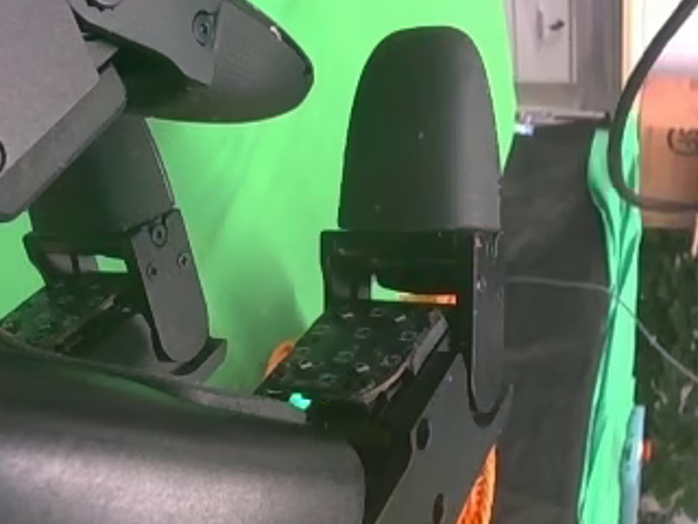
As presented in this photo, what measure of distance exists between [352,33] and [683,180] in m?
2.325

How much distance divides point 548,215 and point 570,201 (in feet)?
0.137

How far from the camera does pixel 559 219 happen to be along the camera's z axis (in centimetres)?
125.0

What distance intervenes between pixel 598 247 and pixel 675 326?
160.96 inches

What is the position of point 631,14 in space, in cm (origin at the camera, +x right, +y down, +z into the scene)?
(72.8, -63.8, 215.1)

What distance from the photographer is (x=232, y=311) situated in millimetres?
372

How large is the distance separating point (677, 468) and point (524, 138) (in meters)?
3.897

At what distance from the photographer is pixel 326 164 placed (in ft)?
1.506

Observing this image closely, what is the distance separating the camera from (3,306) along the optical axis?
24.6 centimetres

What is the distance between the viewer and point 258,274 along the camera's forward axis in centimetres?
39.3

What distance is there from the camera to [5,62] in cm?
10.2

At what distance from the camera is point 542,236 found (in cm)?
123.6

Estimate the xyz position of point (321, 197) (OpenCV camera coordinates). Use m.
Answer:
(-0.014, -0.035, 0.457)

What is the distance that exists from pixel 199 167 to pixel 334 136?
0.141 metres

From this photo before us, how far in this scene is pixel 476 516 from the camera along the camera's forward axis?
0.482 metres

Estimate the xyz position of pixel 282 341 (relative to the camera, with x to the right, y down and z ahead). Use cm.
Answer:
(-3.3, 3.9, 42.3)

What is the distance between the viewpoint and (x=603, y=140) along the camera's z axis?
134.5cm
